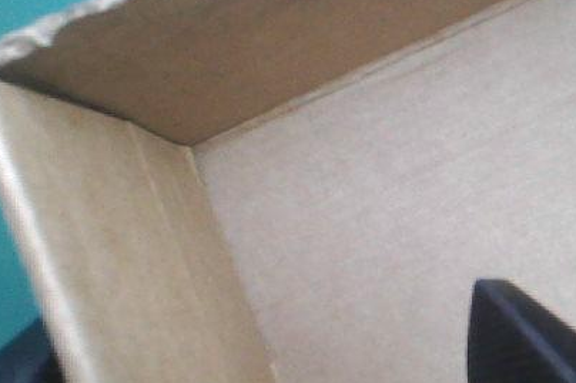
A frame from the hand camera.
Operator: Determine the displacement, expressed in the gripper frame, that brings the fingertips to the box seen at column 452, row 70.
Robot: right by 47 millimetres, up by 23 millimetres, forward by 89 millimetres
